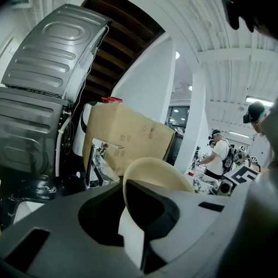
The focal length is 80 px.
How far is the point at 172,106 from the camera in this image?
4763 millimetres

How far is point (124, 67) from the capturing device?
4.028ft

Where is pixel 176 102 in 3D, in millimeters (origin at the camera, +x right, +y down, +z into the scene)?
(2227, -2108, 4436)

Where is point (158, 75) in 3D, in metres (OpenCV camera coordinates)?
(0.269, -0.813, 0.903)

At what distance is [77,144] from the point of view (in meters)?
0.95

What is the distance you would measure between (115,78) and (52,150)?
1667mm

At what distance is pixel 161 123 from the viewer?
0.49 meters

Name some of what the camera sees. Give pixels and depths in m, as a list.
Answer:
- bowl [157,174]: 0.145 m

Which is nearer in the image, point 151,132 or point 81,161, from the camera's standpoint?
point 151,132

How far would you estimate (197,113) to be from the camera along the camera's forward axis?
1.27m

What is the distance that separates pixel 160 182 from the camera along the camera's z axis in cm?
14.4

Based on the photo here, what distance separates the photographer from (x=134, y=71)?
1.32m

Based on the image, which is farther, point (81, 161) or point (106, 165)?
point (81, 161)

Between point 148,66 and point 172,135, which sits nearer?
point 172,135

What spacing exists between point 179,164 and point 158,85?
1283 millimetres

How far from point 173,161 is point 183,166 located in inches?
11.14

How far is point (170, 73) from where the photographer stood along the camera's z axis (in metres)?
0.79

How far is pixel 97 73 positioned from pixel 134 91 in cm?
86.2
